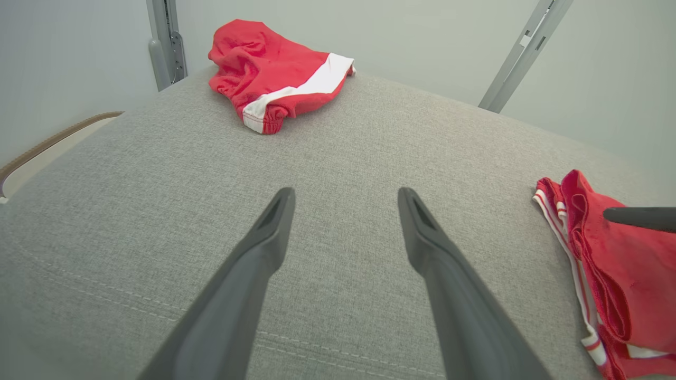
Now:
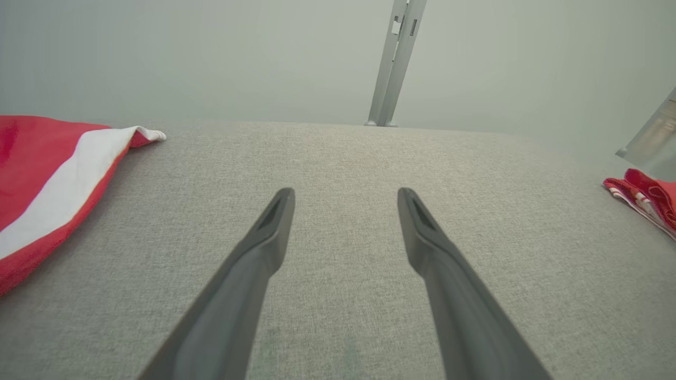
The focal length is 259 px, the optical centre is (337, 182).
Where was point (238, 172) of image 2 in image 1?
[406, 104]
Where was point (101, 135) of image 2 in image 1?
[337, 58]
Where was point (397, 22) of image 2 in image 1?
[527, 36]
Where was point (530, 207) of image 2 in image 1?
[615, 186]
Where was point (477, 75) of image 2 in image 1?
[590, 99]
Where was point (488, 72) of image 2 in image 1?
[601, 99]
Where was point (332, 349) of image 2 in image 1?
[474, 190]
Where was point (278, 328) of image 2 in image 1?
[444, 172]
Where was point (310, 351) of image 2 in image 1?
[462, 186]
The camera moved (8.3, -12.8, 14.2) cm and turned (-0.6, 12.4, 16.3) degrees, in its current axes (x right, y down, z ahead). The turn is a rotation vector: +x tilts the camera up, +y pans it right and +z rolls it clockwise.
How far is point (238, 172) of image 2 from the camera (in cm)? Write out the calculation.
Same point in image 1: (406, 104)
Lens distortion: small
With the camera's turn undone = (406, 104) rotated by (0.6, -12.4, -16.3) degrees = (325, 95)
Parallax in x = 325 - 238 = 87 px
Pixels from centre = 325 - 337 = -12 px
Depth = (focal length * move right - pixels from centre * move ahead) / parallax = (259 * 8.3 - (-12) * 14.2) / 87 = (2149.7 - (-170.4)) / 87 = 2320.1 / 87 = 26.7 cm
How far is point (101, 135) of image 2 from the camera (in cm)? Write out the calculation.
Same point in image 1: (337, 58)
Lens distortion: too large to triangulate
Depth ~ 22.8 cm
